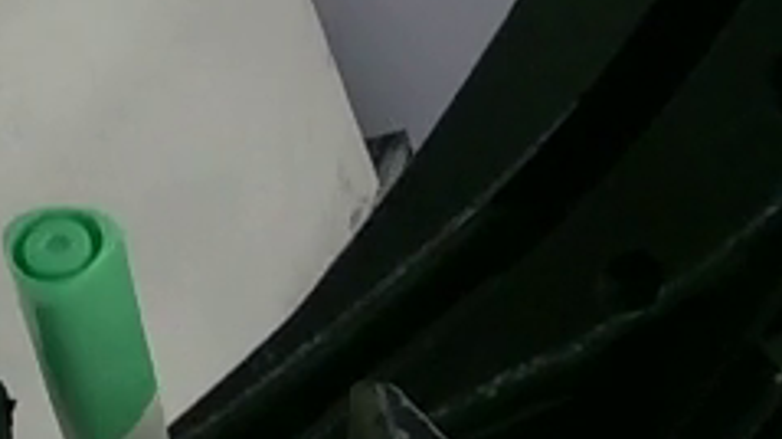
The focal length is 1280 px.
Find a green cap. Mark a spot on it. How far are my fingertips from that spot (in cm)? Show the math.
Where the fingertips would meet: at (195, 398), depth ~ 14.8 cm
Green cap: at (67, 257), depth ~ 12.8 cm
Ahead = object depth - fingertip depth = 12.8 - 14.8 = -2.0 cm
Right of the fingertips ~ -1.2 cm
Down from the fingertips ~ -1.7 cm
Total distance = sqrt(ahead**2 + right**2 + down**2) = sqrt((-2.0)**2 + (-1.2)**2 + (-1.7)**2) = 2.9 cm
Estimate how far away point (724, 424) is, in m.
0.188
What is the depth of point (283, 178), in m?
0.639
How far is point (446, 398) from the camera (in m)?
0.173
